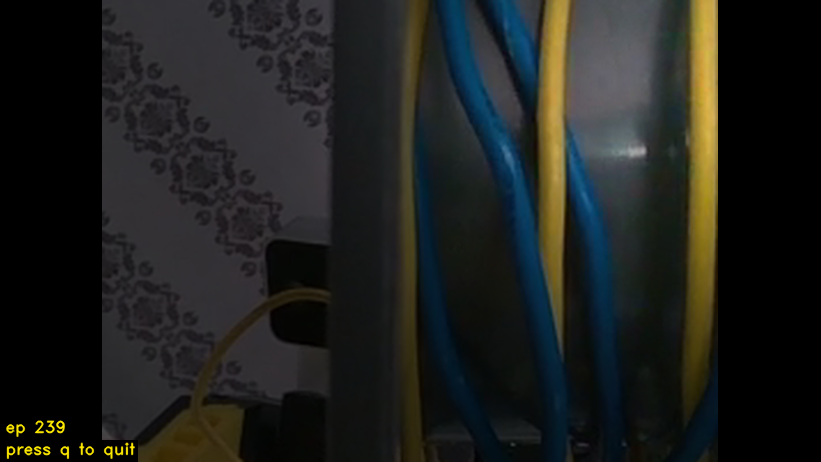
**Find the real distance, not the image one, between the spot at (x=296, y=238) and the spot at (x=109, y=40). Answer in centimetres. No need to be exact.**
51

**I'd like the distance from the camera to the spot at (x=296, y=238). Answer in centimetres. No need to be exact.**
33

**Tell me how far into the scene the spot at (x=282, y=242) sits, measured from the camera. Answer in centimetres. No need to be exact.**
33

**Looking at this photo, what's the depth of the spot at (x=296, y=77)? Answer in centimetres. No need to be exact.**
74

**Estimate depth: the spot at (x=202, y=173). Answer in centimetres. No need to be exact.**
77

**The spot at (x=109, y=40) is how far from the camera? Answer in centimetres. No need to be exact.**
76

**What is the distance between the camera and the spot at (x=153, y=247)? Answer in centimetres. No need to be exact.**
80

